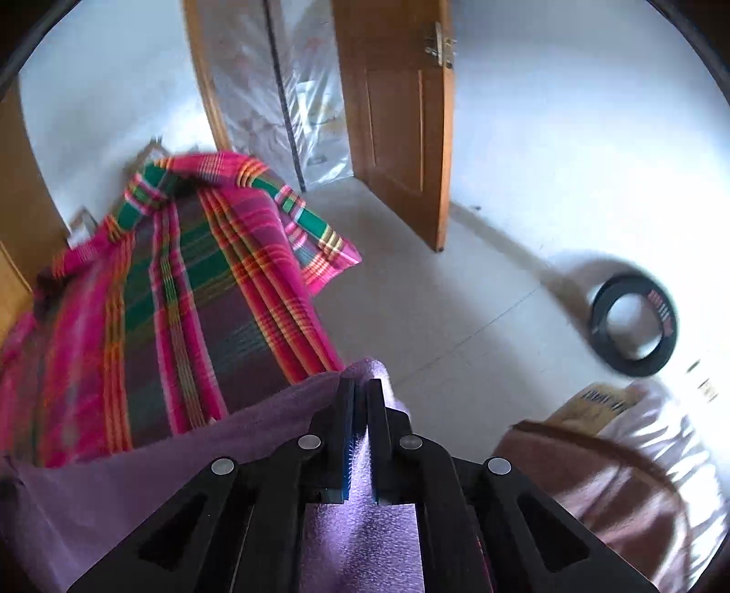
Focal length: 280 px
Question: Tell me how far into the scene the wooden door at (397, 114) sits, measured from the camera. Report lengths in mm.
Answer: ~1033 mm

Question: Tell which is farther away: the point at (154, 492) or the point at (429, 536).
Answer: the point at (154, 492)

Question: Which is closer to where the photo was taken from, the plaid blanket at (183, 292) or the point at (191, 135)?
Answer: the plaid blanket at (183, 292)

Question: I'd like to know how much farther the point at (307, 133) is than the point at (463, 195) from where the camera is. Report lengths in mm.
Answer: ~216 mm

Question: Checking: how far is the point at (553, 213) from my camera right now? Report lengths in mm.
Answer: ~887 mm

